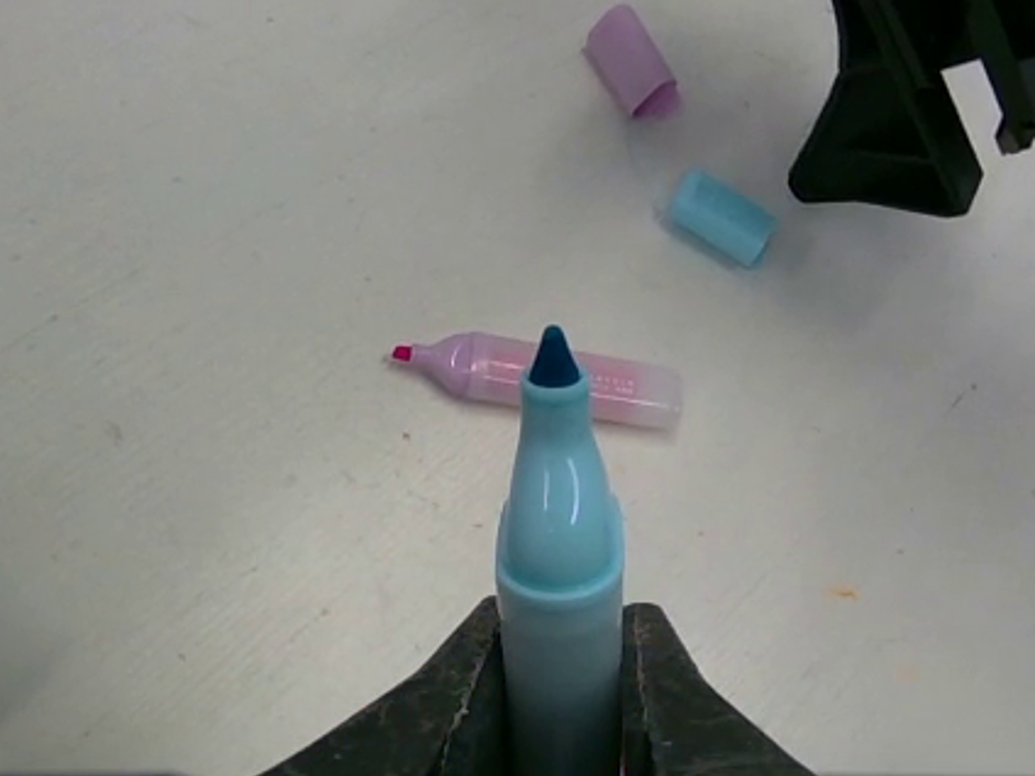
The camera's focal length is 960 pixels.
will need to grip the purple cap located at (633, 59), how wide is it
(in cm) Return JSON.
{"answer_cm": 2.6}
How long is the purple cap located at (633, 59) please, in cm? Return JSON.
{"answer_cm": 4.4}
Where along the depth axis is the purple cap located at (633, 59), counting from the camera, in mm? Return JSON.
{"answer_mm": 380}
